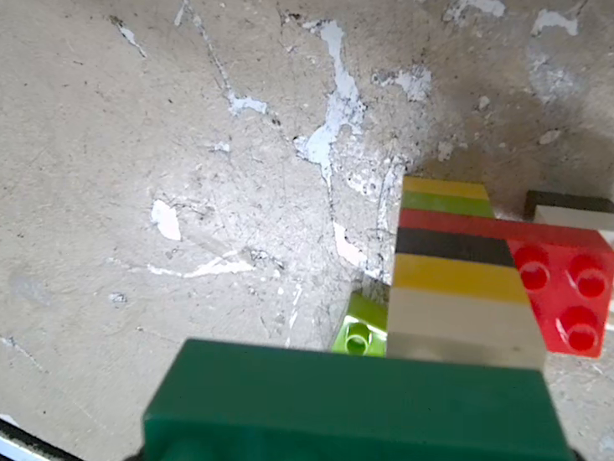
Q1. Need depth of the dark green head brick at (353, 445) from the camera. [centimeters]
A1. roughly 8.5 centimetres

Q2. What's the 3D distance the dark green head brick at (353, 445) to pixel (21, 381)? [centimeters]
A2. roughly 25.0 centimetres

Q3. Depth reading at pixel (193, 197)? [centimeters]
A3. roughly 24.0 centimetres

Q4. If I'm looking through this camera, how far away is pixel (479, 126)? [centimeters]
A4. roughly 20.9 centimetres

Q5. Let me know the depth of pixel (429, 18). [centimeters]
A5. roughly 20.0 centimetres

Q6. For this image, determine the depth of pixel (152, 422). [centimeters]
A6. roughly 8.9 centimetres

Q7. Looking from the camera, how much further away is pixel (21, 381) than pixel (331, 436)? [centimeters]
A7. roughly 20.2 centimetres

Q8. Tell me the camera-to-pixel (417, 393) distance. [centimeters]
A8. roughly 9.2 centimetres

